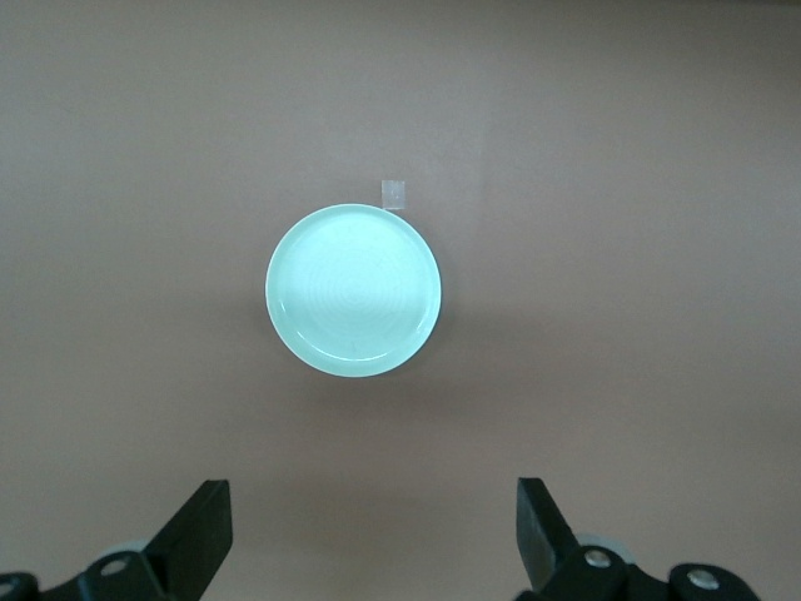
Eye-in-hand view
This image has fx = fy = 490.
What's the image-vertical offset of the small tape square at (394, 194) from the gripper's line in the wrist camera (cm)? Tell me briefly.

14.9 cm up in the wrist view.

Tell me how much farther the gripper must advance to line up with the small tape square at (394, 194). (Unit: cm) Tell me briefly.

Estimated 36.5 cm.

